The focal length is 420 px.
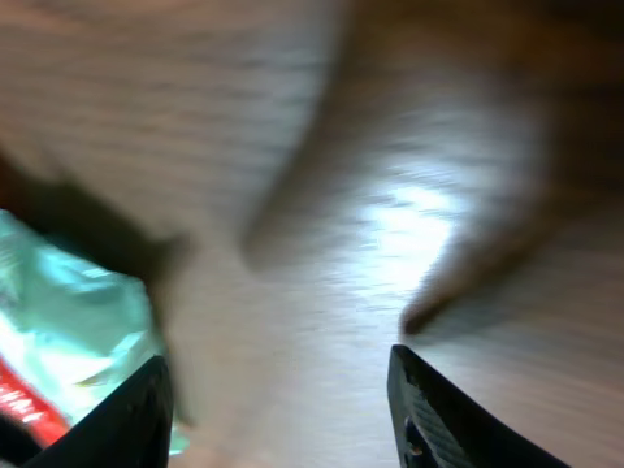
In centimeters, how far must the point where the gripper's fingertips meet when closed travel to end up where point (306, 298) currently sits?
2.2

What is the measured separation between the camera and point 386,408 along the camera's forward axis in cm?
12.1

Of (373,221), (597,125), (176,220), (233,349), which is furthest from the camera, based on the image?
(233,349)

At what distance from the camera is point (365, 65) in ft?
0.212

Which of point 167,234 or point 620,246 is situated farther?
point 167,234

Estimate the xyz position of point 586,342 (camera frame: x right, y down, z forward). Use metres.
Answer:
(0.050, 0.020, 0.083)

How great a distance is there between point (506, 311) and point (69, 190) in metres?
0.111

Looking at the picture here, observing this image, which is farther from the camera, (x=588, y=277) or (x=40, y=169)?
(x=40, y=169)

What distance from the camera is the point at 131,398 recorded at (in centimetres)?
6.8

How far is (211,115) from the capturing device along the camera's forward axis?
3.14 inches

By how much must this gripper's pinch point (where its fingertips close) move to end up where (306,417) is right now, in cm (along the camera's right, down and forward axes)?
(0.8, 2.8, 4.9)

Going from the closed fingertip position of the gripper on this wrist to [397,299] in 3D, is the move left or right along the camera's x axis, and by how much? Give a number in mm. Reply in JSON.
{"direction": "right", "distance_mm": 28}

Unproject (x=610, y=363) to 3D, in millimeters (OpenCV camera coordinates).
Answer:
(55, 24, 84)

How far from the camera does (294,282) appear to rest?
10.2cm

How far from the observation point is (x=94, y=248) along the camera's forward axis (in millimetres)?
126

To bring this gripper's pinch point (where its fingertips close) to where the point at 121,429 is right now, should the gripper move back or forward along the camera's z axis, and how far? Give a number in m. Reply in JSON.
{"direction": "back", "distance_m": 0.034}

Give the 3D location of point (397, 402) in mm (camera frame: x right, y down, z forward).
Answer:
(17, 34, 87)

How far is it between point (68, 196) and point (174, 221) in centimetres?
3.7

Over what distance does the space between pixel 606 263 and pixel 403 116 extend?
4.0cm

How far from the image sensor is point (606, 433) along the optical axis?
0.096 m

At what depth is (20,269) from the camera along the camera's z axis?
0.107 m

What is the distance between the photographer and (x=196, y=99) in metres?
0.078

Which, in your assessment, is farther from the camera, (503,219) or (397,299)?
(397,299)

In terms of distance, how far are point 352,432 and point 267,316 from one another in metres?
0.054

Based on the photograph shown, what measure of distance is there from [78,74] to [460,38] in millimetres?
75

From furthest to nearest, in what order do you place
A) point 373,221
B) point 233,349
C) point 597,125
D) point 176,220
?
point 233,349 → point 176,220 → point 373,221 → point 597,125

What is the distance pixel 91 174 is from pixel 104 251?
0.030 metres
